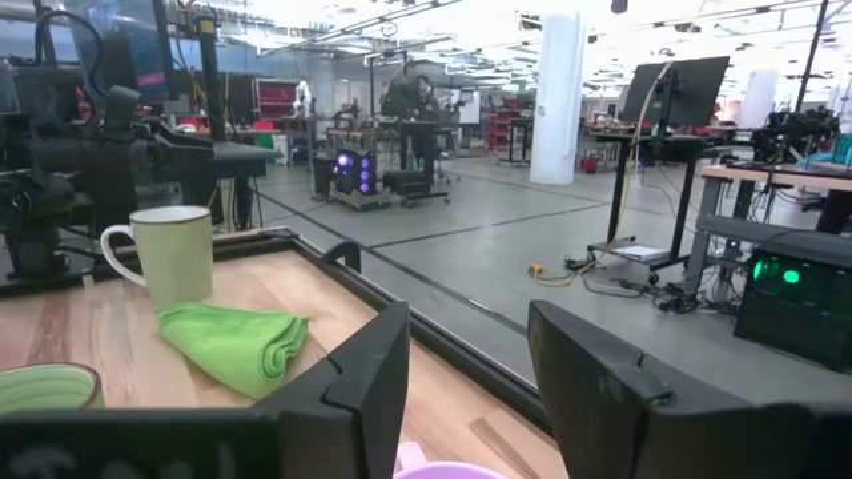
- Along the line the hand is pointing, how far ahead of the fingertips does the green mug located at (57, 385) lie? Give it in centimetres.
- 10.8 centimetres forward.
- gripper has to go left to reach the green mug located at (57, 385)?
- Yes
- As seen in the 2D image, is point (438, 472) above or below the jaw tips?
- In the 2D image, point (438, 472) is below the jaw tips.
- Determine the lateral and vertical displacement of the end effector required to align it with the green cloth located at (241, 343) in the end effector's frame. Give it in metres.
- Move the gripper 0.192 metres to the left and 0.186 metres down.
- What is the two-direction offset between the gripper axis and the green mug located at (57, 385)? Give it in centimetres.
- To line the gripper up with the green mug located at (57, 385) in its own frame, it should move 22.7 centimetres to the left and 11.1 centimetres down.
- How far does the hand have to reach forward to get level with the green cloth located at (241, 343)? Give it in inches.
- Something like 10.3 inches.
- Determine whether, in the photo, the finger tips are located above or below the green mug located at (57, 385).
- In the photo, the finger tips are above the green mug located at (57, 385).
